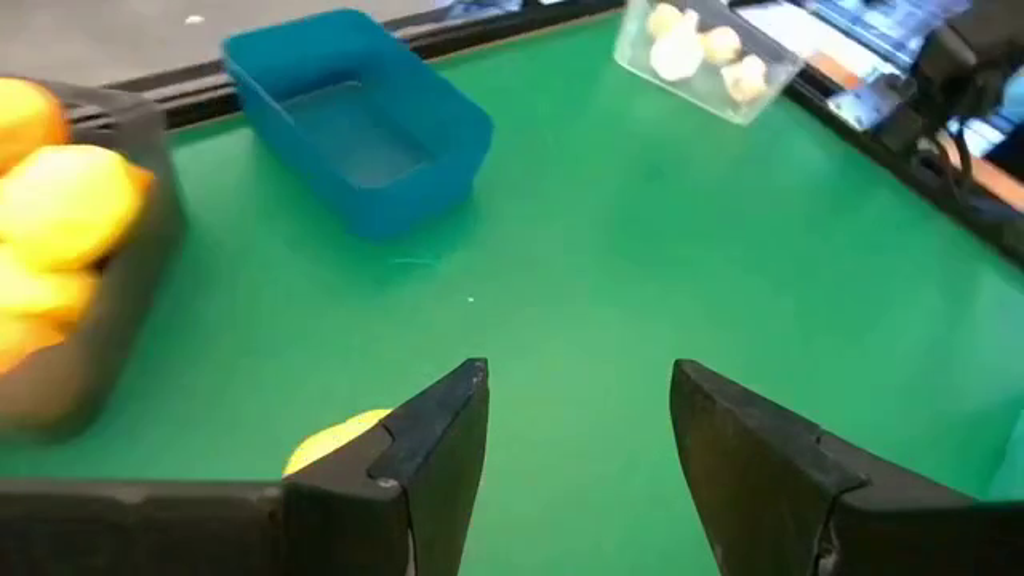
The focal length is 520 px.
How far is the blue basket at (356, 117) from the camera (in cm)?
43.3
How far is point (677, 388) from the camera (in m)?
0.090
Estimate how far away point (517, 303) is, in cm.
39.1
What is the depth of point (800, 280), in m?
0.482
